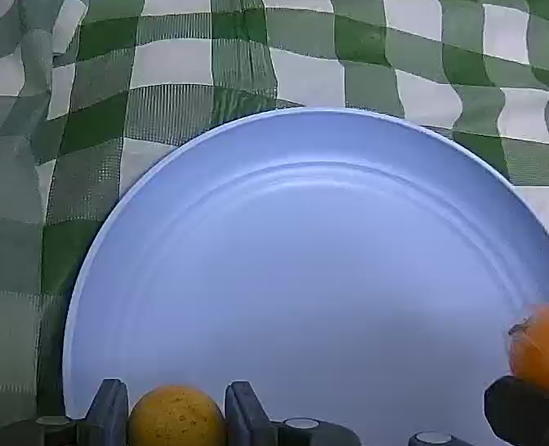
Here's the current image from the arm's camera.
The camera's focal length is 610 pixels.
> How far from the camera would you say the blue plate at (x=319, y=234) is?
I'd estimate 23.3 cm.
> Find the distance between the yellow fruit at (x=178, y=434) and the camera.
12.3 cm.
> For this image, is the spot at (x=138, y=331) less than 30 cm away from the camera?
yep
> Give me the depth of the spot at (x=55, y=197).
Around 20.3 cm.
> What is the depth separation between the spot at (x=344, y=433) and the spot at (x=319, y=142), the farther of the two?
Estimated 13.9 cm.
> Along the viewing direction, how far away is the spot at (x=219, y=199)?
It's about 22.4 cm away.
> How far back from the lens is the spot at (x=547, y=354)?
Somewhere near 15.7 cm.
